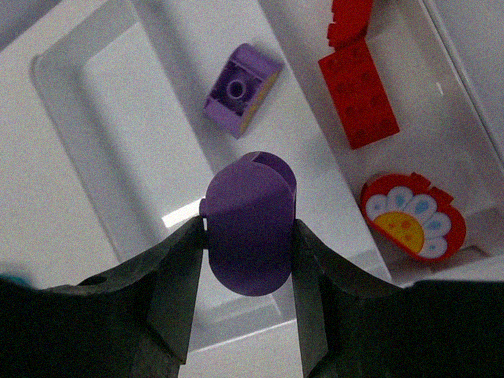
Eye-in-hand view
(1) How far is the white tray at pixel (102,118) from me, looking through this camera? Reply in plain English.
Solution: Estimated at 27.6 cm.
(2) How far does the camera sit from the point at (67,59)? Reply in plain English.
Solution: About 25.8 cm.
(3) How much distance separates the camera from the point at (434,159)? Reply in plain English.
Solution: 20.9 cm from the camera.
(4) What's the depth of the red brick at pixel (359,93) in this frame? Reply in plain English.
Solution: I'd say 19.8 cm.
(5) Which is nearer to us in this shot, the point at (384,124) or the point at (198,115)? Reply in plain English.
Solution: It's the point at (384,124).
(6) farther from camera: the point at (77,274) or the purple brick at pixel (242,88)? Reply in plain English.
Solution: The point at (77,274) is more distant.
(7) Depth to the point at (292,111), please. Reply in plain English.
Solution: Looks like 23.0 cm.
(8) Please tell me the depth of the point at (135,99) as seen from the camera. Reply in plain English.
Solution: Around 26.4 cm.
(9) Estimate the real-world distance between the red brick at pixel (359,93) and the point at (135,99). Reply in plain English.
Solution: It comes to 18.3 cm.
